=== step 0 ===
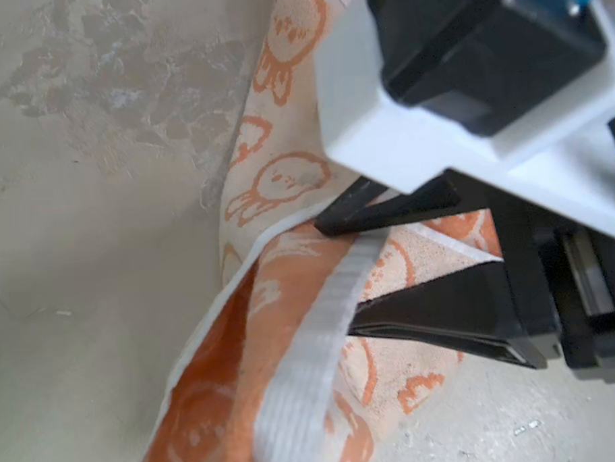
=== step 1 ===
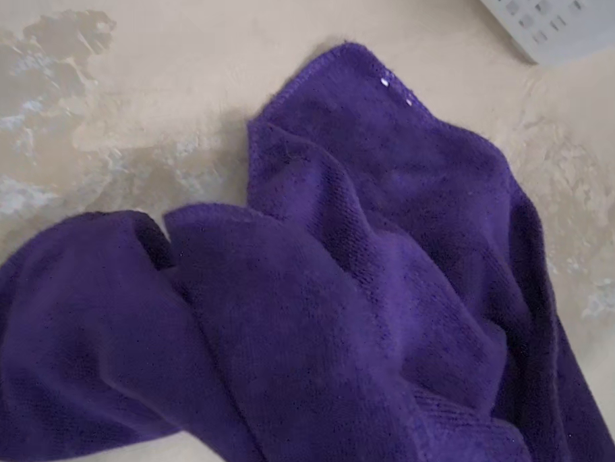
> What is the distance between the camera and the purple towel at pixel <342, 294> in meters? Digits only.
0.134
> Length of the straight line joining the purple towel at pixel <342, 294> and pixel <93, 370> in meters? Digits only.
0.079
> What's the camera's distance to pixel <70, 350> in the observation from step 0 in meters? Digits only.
0.265
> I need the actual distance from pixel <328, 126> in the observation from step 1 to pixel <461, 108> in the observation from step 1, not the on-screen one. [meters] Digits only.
0.082
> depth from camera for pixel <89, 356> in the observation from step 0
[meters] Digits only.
0.265
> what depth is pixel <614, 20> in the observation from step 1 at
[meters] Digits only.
0.220
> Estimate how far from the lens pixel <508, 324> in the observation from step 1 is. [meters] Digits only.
0.201
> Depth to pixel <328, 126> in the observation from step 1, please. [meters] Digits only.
0.221
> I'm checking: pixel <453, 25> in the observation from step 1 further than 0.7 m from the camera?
no
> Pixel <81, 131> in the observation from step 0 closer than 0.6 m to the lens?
yes
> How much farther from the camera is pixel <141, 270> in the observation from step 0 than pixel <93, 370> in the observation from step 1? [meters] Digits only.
0.146
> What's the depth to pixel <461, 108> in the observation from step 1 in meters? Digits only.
0.255
